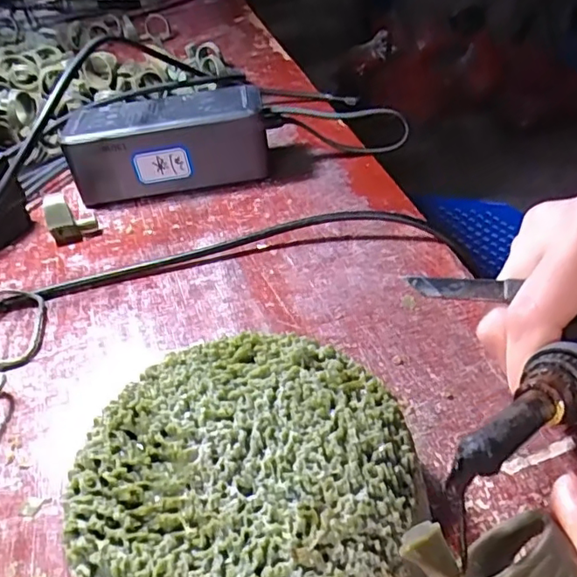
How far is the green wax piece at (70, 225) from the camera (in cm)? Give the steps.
Edges: (59, 193), (78, 242)
Actual size ≈ 3.3 cm
Size in pixels = √((78 − 59)² + (242 − 193)²) = 53 px
Focal length ≈ 560 px
Distance from the camera = focal length × actual size ÷ size in pixels = 560 × 3.3 ÷ 53 = 34.9 cm
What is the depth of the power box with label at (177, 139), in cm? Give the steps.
Edges: (66, 161), (266, 128)
Actual size ≈ 13.7 cm
Size in pixels = √((266 − 66)² + (161 − 128)²) = 203 px
Distance from the camera = focal length × actual size ÷ size in pixels = 560 × 13.7 ÷ 203 = 37.8 cm
